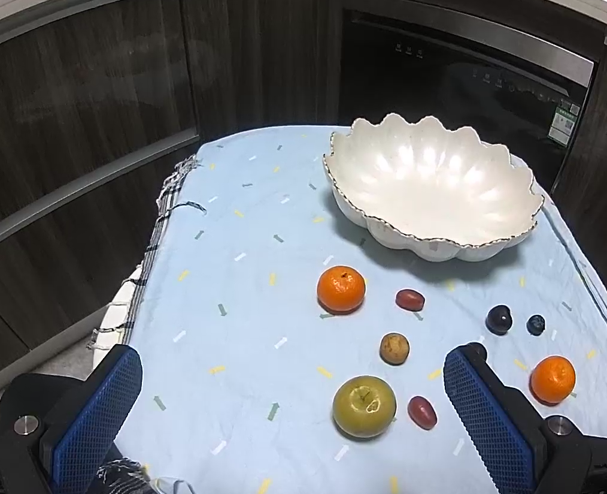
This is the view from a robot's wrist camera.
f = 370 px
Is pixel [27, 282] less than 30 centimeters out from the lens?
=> no
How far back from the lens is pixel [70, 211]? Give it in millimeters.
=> 625 millimeters
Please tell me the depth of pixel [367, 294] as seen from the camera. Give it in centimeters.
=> 36.9 centimeters
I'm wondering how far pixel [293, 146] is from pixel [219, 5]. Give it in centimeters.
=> 35.2 centimeters
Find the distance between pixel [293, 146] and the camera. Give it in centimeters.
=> 57.9 centimeters
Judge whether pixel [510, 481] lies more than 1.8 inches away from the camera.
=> yes
